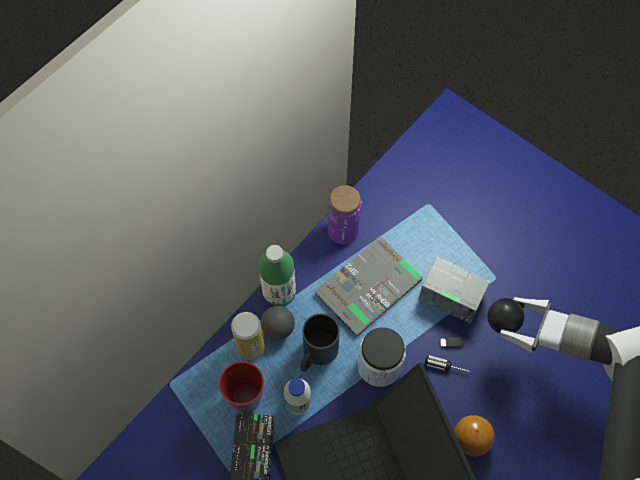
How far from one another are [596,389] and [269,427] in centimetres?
63.3

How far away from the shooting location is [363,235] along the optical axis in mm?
1793

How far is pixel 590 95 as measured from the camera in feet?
9.873

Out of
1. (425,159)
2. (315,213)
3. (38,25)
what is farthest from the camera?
(38,25)

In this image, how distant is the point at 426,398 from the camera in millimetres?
1482

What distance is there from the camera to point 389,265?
1745 mm

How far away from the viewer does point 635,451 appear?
1.318 metres

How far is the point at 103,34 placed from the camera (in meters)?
1.316

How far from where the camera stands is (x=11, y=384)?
1.770 m

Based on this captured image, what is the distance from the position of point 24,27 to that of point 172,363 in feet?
4.815

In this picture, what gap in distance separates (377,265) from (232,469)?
0.501 metres

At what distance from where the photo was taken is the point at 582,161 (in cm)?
289.6

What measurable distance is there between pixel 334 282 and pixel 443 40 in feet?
5.427

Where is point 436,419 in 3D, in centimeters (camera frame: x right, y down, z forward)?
(19.8, 30.6, 146.5)

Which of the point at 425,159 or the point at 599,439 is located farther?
the point at 425,159

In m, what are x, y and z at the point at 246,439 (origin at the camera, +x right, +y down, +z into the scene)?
(-0.131, 0.356, 1.535)
